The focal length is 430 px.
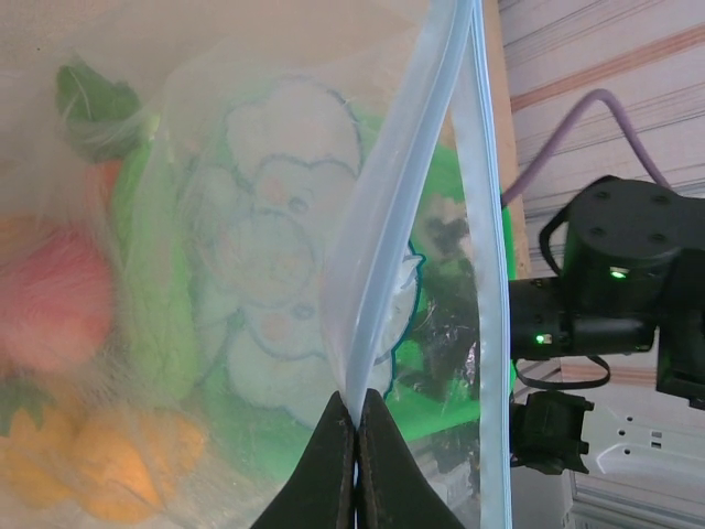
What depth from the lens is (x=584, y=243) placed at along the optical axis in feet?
0.737

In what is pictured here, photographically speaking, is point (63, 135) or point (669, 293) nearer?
point (669, 293)

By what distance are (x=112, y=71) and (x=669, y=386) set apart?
16.94 inches

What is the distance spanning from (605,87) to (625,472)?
61.0 centimetres

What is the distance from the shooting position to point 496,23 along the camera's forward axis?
771 millimetres

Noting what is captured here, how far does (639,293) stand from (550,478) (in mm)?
640

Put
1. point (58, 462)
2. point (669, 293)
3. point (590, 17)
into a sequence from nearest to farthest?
point (58, 462)
point (669, 293)
point (590, 17)

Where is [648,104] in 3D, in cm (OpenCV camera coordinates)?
(48.7, -25.5, 68.8)

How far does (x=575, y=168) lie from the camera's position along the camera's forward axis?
76.9cm

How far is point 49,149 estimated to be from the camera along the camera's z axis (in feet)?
0.897

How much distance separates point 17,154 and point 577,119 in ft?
2.642

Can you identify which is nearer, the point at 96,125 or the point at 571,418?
the point at 96,125

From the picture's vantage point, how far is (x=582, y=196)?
242mm

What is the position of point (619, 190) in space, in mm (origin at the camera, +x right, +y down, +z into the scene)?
(152, -40, 238)

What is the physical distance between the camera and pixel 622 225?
22.3cm

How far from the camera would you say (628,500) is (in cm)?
72.5

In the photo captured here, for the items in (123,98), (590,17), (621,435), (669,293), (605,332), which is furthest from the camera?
(590,17)

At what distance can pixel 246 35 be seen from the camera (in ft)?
1.274

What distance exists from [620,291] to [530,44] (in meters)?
0.746

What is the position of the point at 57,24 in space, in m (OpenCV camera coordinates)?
(-0.197, -0.161, 0.289)

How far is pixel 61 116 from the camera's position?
0.926ft

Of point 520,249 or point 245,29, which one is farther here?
point 520,249

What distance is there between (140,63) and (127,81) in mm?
21
